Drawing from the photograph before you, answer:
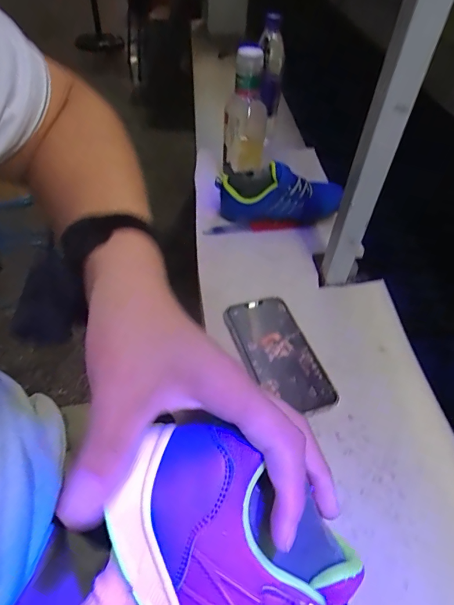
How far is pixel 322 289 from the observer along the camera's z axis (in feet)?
1.852

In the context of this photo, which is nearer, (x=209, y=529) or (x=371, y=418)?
(x=209, y=529)

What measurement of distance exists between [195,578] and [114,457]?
0.250ft

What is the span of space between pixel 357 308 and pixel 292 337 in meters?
0.117

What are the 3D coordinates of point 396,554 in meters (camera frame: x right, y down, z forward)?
(0.143, 0.212, 0.341)

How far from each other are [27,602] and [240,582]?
0.990 ft

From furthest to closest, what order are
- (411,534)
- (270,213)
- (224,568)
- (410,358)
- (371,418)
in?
(270,213)
(410,358)
(371,418)
(411,534)
(224,568)

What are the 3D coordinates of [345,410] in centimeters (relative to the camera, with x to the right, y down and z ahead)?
(12.9, 11.8, 44.0)

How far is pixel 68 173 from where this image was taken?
0.315 m

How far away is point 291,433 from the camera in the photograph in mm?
193

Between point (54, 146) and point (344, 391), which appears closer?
point (54, 146)

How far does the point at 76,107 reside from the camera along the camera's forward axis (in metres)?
0.331

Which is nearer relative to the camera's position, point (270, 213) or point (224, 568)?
point (224, 568)

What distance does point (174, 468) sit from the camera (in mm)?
210

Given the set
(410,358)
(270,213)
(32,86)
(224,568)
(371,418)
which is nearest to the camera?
(224,568)

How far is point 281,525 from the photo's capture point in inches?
7.27

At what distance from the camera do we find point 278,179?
2.013 feet

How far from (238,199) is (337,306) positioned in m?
0.220

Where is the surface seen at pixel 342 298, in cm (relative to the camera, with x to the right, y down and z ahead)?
(15.9, -0.6, 55.6)

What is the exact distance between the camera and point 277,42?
0.766 m

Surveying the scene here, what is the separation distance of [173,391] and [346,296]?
1.337 ft

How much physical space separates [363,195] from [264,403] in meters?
0.361

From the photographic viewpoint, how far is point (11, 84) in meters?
0.283
